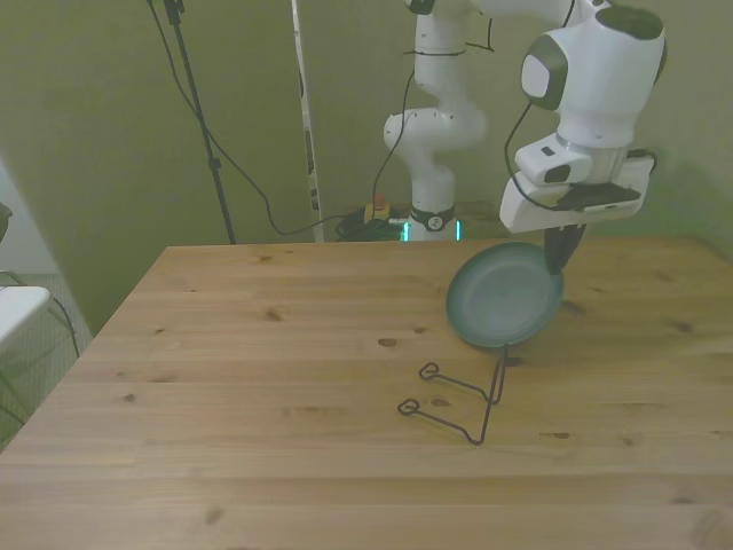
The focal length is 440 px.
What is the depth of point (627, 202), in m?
0.60
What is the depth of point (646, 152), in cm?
57.4
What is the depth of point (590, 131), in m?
0.51
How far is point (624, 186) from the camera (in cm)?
59.0
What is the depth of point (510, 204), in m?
0.58
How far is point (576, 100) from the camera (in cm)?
50.4
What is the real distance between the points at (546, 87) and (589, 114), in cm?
6.7
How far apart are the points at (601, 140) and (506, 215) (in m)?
0.14
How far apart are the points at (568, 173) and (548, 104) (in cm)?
9.1
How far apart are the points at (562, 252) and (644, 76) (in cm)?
26.1
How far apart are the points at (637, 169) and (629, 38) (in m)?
0.18
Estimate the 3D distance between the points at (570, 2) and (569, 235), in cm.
33.5
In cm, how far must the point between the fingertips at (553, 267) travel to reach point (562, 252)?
3.7
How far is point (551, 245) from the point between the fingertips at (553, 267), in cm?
5.2
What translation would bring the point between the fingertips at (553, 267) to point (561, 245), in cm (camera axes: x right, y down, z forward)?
-0.6, -3.1, -4.2
